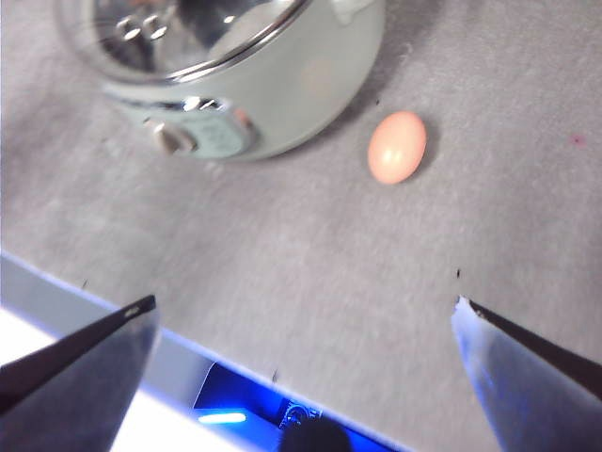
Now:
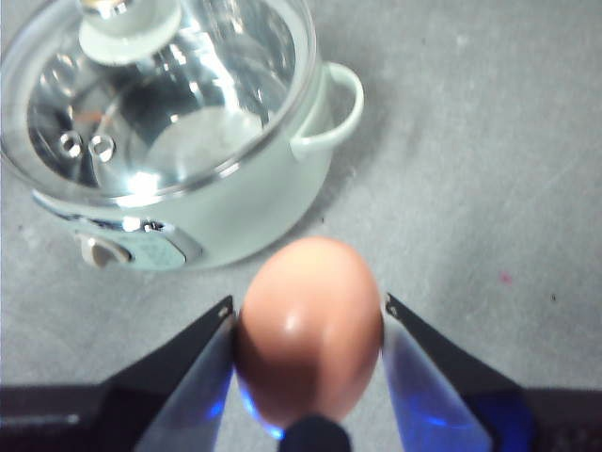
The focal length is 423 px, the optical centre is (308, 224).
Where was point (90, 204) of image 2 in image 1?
[151, 83]
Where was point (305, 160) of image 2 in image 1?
[351, 26]
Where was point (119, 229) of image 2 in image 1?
[181, 109]
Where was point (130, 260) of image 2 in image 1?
[195, 147]
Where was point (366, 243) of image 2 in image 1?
[423, 119]
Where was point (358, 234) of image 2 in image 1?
[415, 112]
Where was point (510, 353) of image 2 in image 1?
[580, 214]
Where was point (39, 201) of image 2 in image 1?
[110, 95]
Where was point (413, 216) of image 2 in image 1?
[474, 86]
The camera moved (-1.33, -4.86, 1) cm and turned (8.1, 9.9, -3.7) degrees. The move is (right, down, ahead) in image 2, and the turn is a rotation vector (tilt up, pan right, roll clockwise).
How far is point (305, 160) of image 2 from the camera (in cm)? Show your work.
Match in image 1: (351, 26)
Lens distortion: small
Without the rotation = (351, 26) rotated by (-8.1, -9.9, 3.7) degrees = (287, 96)
Shift in y = 96 - 160 = -64 px
Pixels from centre = 96 - 224 = -128 px
Depth = (focal length * move down - pixels from centre * move ahead) / shift = (423 * (-4.86) - (-128) * 1) / (-64) = (-2055.78 - (-128)) / (-64) = -1927.78 / (-64) = 30.1 cm
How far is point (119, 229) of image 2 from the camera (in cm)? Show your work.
Match in image 1: (181, 109)
Lens distortion: small
Without the rotation = (181, 109) rotated by (-8.1, -9.9, 3.7) degrees = (108, 155)
Shift in y = 155 - 229 = -74 px
Pixels from centre = 155 - 224 = -69 px
Depth = (focal length * move down - pixels from centre * move ahead) / shift = (423 * (-4.86) - (-69) * 1) / (-74) = (-2055.78 - (-69)) / (-74) = -1986.78 / (-74) = 26.8 cm
